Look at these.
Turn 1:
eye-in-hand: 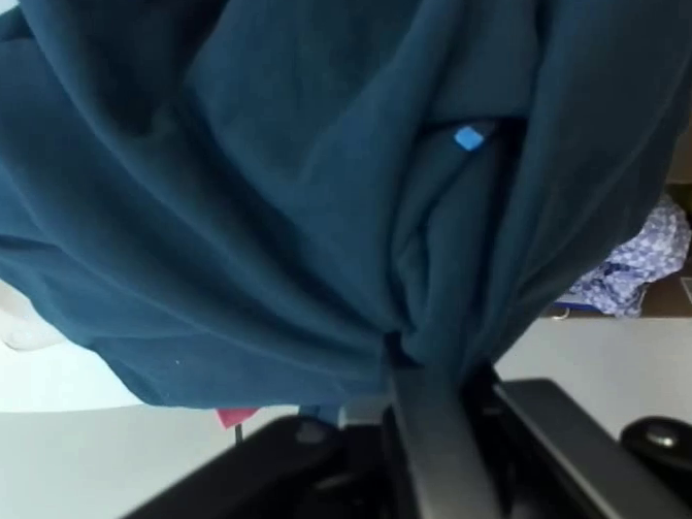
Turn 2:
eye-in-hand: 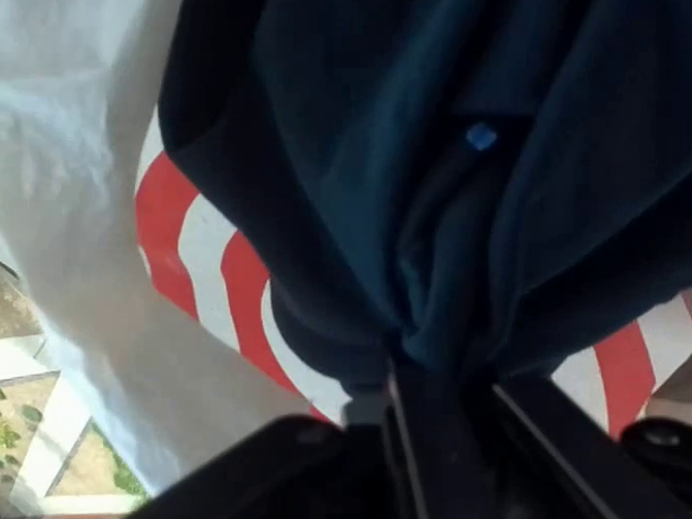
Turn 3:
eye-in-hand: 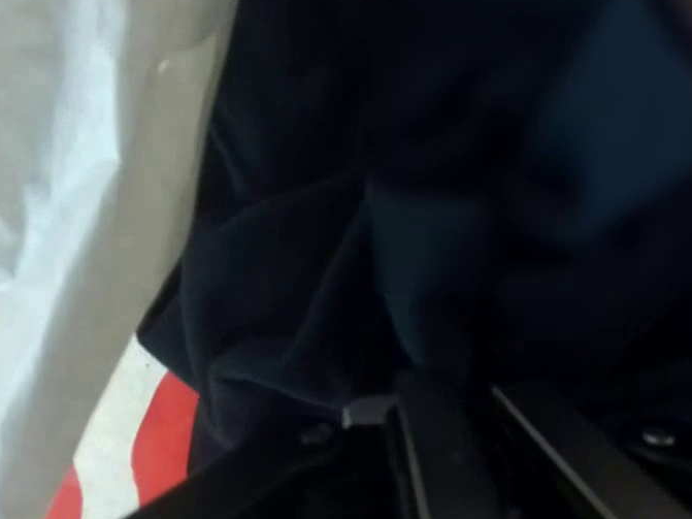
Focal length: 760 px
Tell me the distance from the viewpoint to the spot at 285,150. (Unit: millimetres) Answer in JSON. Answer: {"estimate_mm": 155}
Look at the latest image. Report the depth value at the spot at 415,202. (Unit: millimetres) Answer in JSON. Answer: {"estimate_mm": 142}
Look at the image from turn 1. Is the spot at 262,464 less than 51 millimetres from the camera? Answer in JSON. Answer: {"estimate": false}
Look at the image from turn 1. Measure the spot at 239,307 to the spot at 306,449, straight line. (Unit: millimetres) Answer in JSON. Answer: {"estimate_mm": 50}
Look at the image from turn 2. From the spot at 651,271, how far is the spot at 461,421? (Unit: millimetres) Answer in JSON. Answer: {"estimate_mm": 63}
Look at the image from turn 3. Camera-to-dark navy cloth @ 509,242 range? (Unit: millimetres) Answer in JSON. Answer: {"estimate_mm": 140}
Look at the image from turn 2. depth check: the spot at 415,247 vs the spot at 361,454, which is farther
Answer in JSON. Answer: {"estimate": "spot at 415,247"}
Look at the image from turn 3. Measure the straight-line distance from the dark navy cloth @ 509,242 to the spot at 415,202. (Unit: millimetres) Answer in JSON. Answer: {"estimate_mm": 19}
